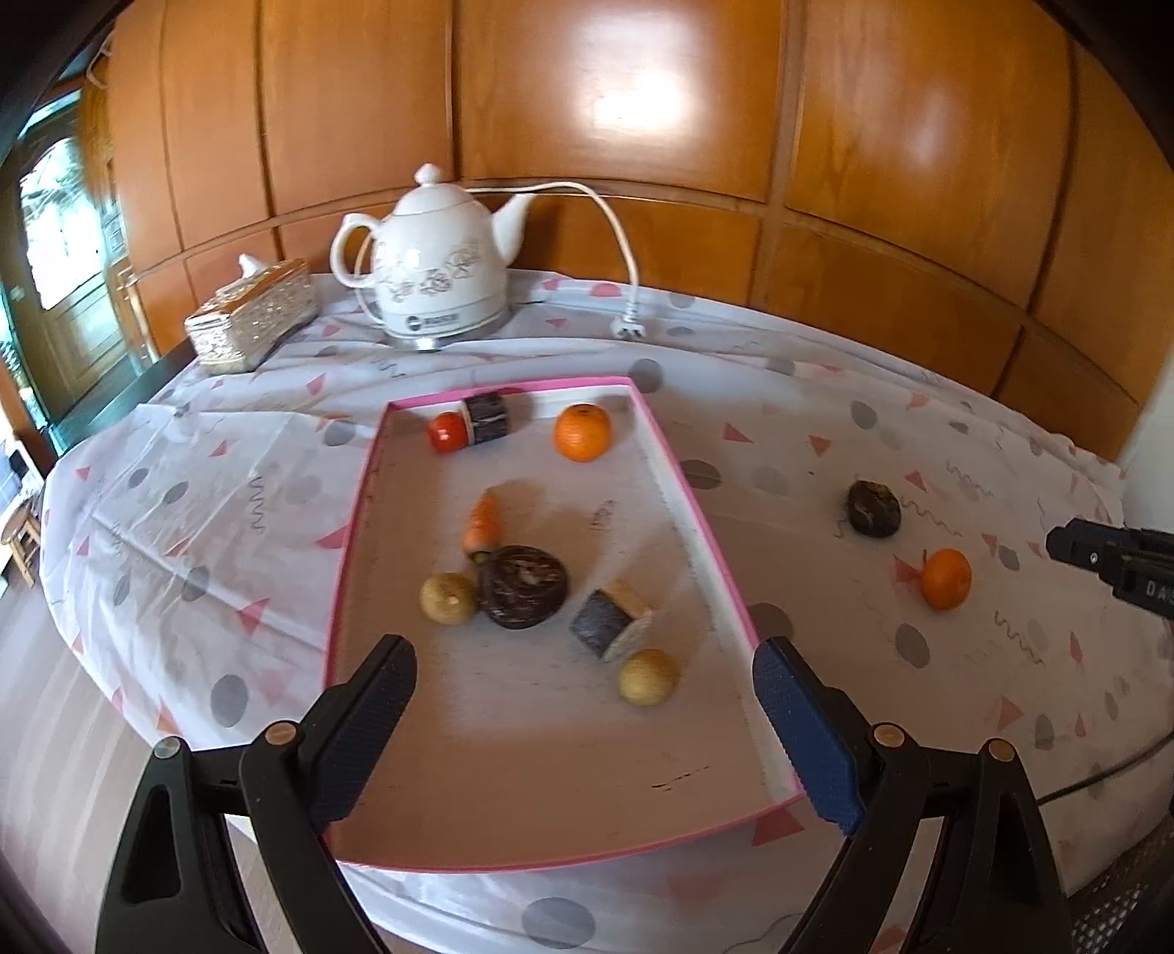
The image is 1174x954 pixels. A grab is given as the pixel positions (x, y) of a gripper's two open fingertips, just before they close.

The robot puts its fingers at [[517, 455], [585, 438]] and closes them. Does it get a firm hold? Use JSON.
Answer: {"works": false, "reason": "finger_hits_object"}

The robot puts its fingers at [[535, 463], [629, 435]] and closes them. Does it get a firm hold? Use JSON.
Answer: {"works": true}

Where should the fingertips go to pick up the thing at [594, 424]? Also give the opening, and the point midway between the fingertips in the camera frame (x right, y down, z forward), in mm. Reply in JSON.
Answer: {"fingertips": [[536, 454], [628, 440]], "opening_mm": 65, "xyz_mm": [-1, -44, 307]}

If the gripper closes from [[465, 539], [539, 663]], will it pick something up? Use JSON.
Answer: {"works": false, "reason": "blocked"}

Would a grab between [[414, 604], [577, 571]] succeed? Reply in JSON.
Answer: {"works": true}

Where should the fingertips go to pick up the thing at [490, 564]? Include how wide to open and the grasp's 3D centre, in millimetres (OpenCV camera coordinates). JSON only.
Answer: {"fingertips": [[415, 604], [582, 585]], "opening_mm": 88, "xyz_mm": [-44, 44, 227]}

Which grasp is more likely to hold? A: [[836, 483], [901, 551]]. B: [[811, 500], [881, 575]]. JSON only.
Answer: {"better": "A", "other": "misses"}

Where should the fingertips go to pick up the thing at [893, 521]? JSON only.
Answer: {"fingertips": [[834, 489], [905, 542]]}

